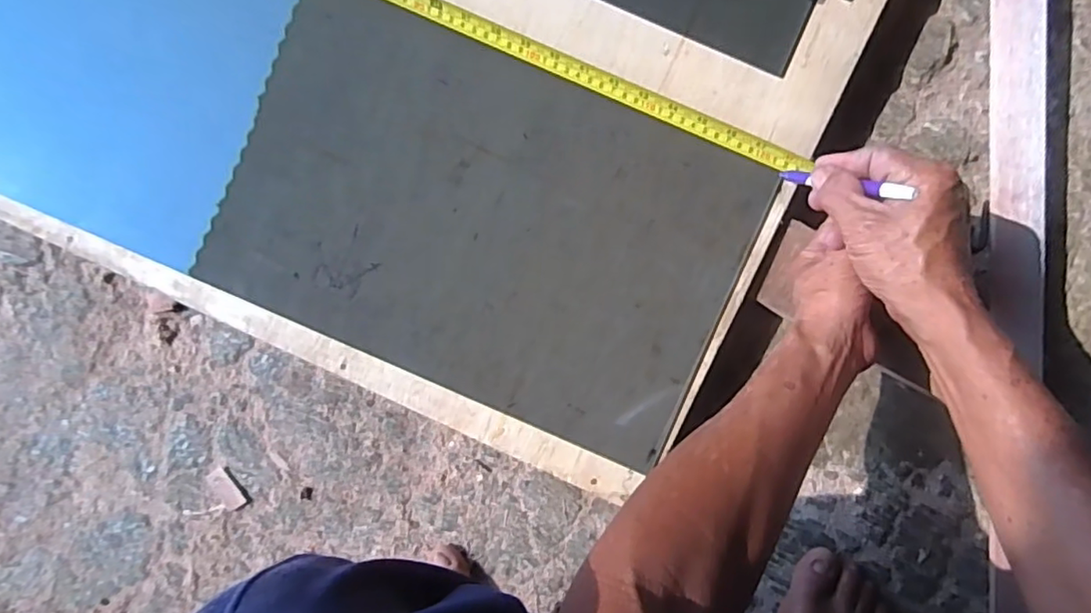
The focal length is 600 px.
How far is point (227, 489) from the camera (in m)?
0.558
